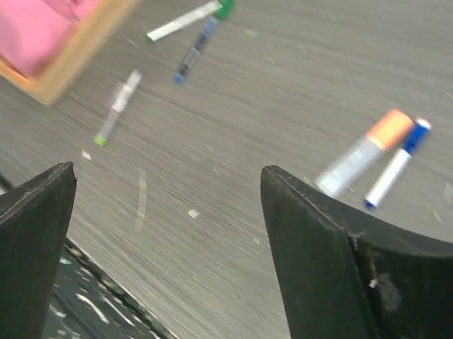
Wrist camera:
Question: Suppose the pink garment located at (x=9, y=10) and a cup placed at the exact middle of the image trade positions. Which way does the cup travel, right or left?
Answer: Left

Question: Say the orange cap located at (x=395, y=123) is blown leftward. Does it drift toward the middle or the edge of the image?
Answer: The middle

